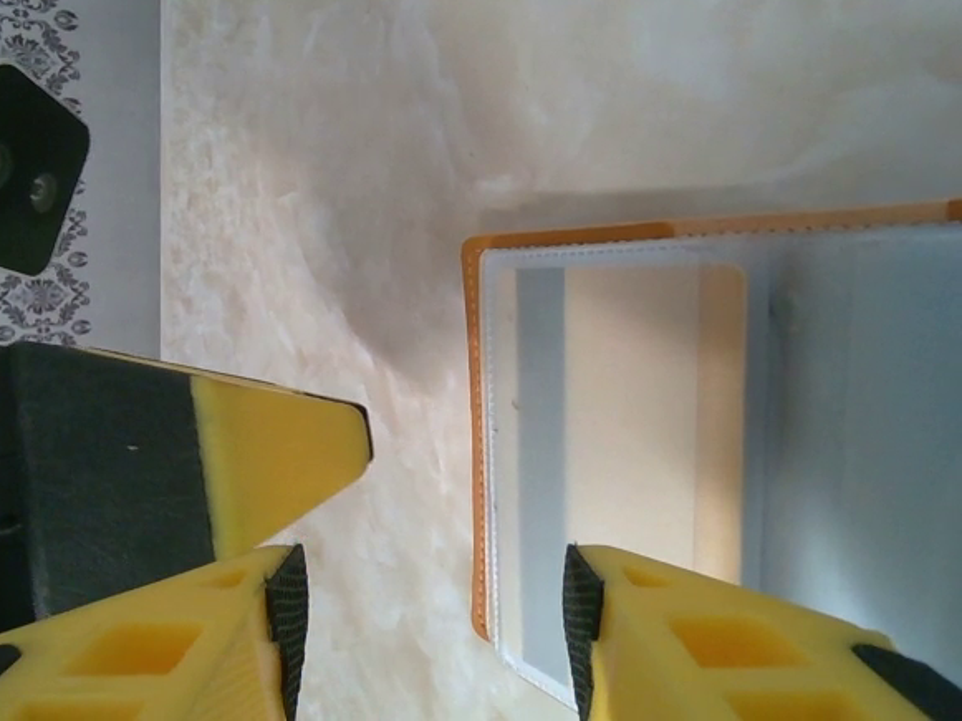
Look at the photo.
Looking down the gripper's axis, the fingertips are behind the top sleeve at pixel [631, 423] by 1.1 inches.
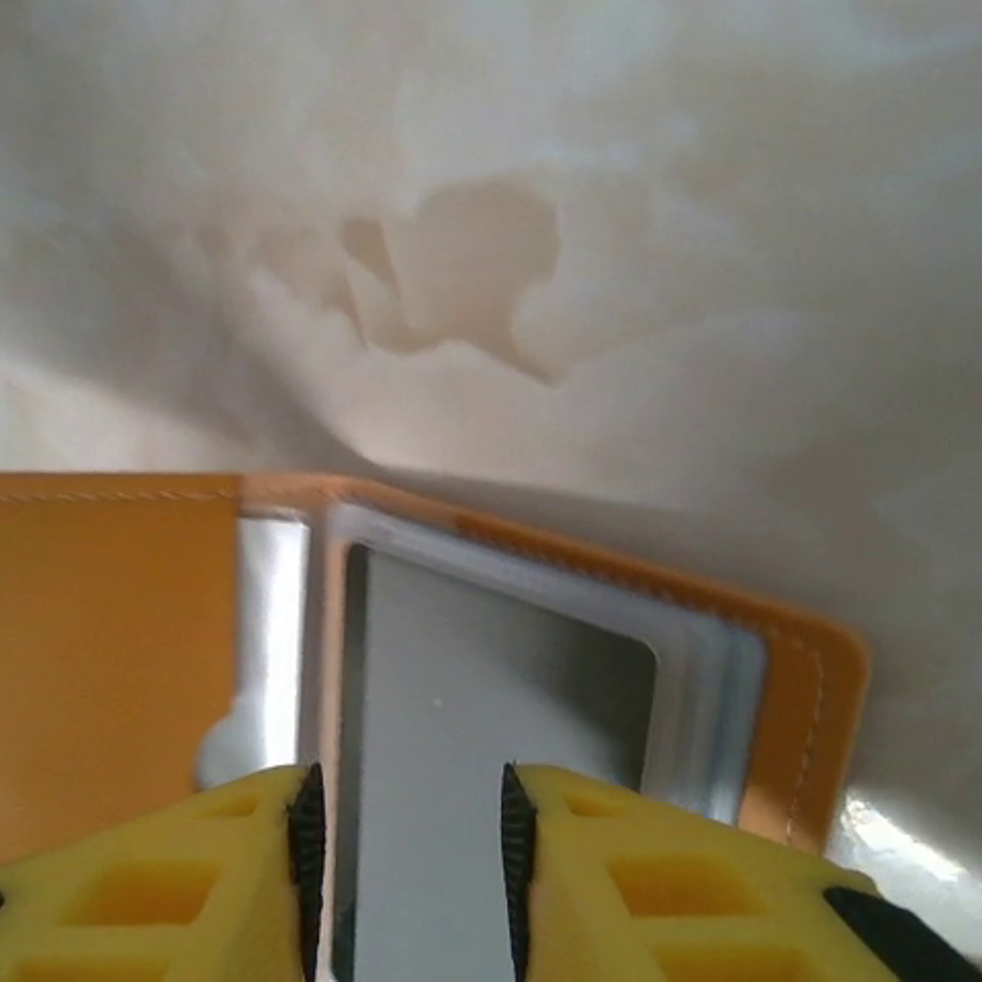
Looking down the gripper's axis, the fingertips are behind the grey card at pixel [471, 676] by 1.3 inches.
